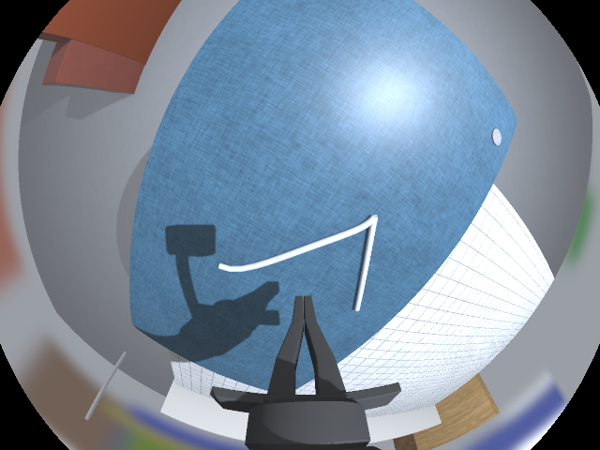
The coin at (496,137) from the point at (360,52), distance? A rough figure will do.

20 cm

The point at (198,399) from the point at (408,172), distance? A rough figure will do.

71 cm

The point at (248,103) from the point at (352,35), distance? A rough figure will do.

12 cm

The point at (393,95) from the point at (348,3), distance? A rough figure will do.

12 cm

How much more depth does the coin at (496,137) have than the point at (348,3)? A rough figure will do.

4 cm

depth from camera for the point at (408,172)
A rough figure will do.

17 cm

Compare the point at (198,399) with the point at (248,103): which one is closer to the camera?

the point at (248,103)

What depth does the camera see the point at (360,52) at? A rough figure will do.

13 cm

